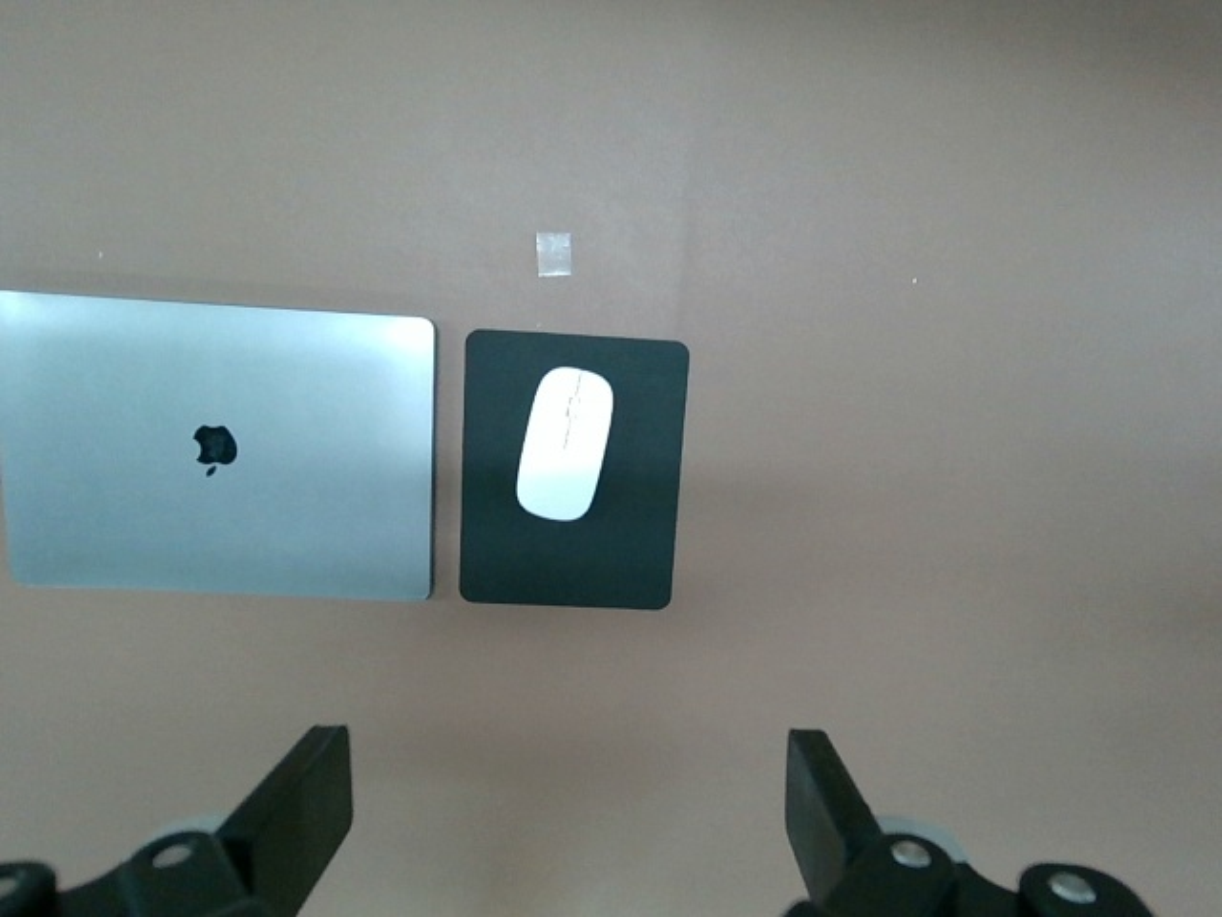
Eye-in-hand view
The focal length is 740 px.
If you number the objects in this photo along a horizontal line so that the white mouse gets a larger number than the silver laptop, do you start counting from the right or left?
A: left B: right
A
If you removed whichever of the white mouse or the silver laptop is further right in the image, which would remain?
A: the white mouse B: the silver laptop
B
